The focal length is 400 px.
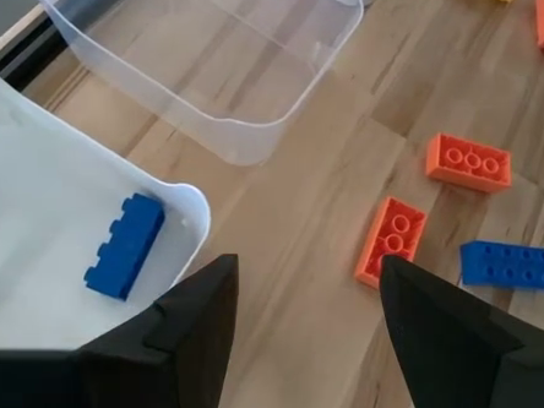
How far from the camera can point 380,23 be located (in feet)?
1.23

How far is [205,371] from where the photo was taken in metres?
0.07

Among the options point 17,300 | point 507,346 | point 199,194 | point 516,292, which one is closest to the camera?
point 507,346

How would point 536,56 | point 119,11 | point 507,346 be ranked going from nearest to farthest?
point 507,346, point 119,11, point 536,56

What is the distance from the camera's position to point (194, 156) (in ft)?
1.00

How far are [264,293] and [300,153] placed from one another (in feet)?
0.37

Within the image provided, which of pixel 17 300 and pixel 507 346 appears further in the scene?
pixel 17 300

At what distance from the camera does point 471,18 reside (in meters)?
0.40

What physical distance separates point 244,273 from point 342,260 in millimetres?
74

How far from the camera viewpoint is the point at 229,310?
92 millimetres

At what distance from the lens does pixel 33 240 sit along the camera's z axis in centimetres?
26.7

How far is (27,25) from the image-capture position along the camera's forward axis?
307 millimetres

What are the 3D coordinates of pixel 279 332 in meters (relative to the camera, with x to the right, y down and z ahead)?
(0.006, 0.089, 0.274)

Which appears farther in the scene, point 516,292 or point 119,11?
point 119,11

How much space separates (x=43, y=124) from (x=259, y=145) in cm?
14.2

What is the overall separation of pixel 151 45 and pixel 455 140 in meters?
0.26

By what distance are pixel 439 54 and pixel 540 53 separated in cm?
11.6

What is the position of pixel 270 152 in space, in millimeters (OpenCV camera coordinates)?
(-1, -40, 308)

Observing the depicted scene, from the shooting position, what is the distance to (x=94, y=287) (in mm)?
234

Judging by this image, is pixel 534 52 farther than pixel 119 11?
Yes

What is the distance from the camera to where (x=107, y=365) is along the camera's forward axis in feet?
0.13

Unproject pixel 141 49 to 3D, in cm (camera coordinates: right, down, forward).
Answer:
(-10.7, -12.7, 32.7)

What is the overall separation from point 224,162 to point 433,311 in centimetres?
24.7
